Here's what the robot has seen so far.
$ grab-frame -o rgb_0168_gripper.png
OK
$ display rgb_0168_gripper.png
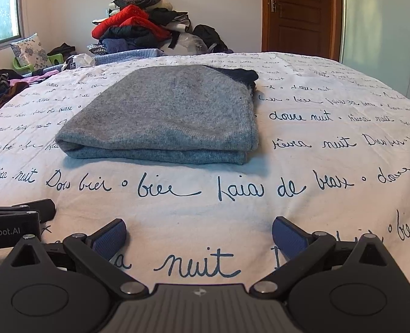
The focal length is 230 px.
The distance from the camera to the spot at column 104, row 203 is 6 inches.
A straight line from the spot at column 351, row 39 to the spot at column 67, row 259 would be 64 inches long.
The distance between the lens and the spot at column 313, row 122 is 10 inches.
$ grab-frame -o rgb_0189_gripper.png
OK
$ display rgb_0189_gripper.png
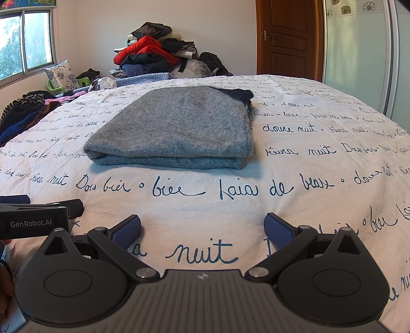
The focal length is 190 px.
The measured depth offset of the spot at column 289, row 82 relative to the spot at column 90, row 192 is 17 inches.
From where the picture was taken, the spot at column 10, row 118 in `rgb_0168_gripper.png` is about 14 inches away.
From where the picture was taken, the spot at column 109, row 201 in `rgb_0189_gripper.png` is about 7 inches away.
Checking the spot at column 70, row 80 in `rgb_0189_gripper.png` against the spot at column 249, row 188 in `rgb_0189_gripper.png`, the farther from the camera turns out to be the spot at column 70, row 80 in `rgb_0189_gripper.png`.
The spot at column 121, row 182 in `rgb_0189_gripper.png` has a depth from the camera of 7 inches.
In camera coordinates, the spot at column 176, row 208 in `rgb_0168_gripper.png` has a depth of 6 inches.
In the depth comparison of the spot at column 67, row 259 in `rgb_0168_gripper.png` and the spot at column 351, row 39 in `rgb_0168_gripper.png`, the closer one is the spot at column 67, row 259 in `rgb_0168_gripper.png`.
